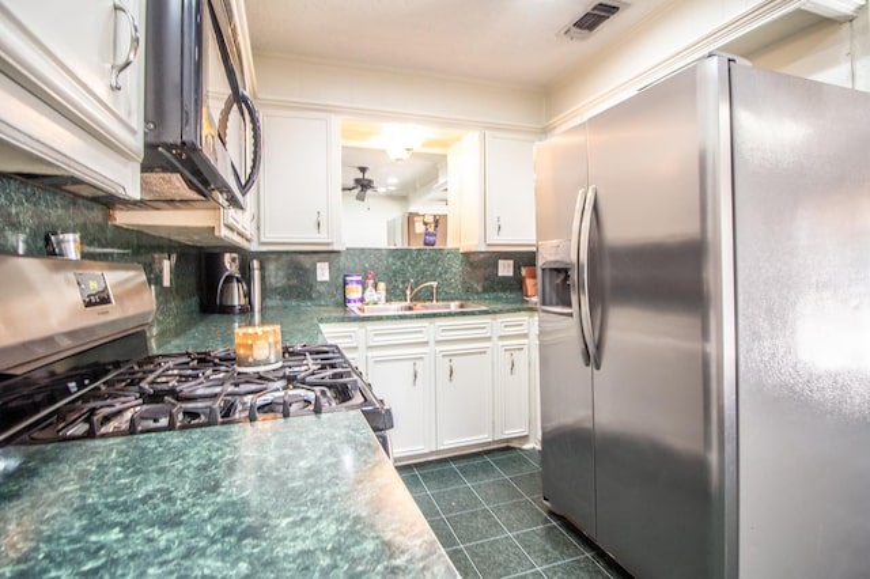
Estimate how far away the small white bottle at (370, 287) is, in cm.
292.2
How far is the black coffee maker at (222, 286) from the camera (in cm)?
230.1
